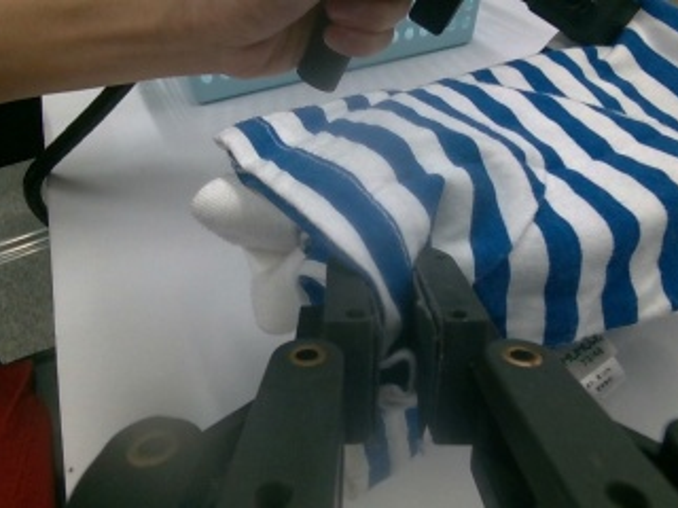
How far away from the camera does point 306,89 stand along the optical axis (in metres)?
0.383

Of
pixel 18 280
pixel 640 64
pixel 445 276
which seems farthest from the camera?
pixel 18 280

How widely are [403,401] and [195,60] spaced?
0.658ft

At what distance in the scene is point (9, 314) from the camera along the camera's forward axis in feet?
3.628

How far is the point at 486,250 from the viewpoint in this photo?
11.4 cm

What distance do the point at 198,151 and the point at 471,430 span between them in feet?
0.979

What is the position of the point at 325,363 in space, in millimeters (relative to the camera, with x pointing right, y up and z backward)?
(-2, -16, -68)

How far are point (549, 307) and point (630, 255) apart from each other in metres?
0.027

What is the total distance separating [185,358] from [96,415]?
42 mm

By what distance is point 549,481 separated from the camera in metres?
0.049

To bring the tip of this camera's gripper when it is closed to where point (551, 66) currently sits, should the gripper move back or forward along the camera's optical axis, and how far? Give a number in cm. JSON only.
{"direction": "forward", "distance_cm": 6.9}

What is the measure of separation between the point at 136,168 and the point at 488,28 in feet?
1.191

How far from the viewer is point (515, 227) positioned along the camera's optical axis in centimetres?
11.7

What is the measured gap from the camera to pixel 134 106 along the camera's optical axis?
37.8cm

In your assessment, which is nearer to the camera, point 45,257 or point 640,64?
point 640,64

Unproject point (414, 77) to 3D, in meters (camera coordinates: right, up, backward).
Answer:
(0.065, 0.152, -0.392)

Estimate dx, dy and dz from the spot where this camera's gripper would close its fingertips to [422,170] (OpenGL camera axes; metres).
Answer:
(0.012, 0.028, -0.009)

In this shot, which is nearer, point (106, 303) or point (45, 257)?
point (106, 303)

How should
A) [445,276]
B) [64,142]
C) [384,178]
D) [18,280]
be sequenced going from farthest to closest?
[18,280], [64,142], [384,178], [445,276]

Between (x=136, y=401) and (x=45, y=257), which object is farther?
(x=45, y=257)

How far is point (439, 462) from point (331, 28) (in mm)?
201

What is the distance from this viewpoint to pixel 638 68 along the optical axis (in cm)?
18.1

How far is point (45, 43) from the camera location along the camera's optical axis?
0.218m

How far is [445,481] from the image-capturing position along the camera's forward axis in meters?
0.167

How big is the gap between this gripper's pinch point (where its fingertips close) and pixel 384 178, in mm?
25

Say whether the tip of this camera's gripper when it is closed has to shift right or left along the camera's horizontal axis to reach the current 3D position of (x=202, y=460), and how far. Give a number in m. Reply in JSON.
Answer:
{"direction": "left", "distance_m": 0.026}

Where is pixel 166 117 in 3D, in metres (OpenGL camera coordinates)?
(-0.136, 0.108, -0.363)
